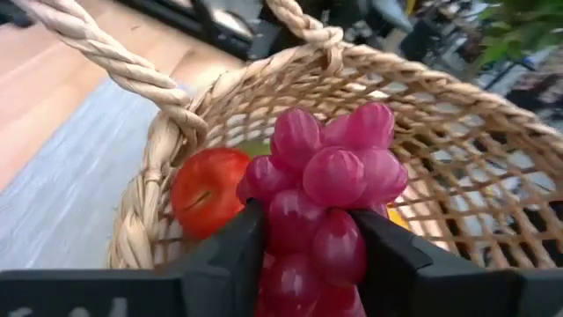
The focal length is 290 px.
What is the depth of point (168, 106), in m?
0.095
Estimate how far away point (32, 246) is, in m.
0.222
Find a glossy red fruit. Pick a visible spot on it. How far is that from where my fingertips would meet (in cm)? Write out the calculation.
Where the fingertips would meet: at (308, 209), depth ≈ 10.9 cm
Glossy red fruit: at (292, 287), depth ≈ 8.6 cm
Ahead = object depth - fingertip depth = 8.6 - 10.9 = -2.3 cm
Right of the fingertips ≈ -0.7 cm
Down from the fingertips ≈ 2.0 cm
Total distance = sqrt(ahead^2 + right^2 + down^2) = sqrt((-2.3)^2 + (-0.7)^2 + 2.0^2) = 3.1 cm
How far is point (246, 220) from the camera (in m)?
0.084
